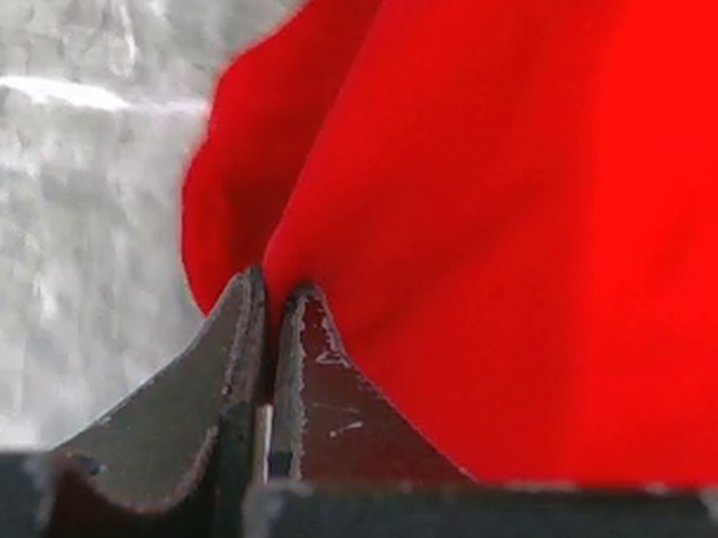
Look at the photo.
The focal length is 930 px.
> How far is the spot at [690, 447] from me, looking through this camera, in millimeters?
I'd say 233 mm.
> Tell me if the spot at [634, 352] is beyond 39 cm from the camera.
No.
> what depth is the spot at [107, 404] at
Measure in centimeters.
23.0 cm or so.
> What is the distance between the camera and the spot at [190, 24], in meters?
It's 0.223 m away.
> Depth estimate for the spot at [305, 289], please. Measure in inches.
Close to 5.5 in.
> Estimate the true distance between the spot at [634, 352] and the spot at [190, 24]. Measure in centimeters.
Somewhere around 13.5 cm.
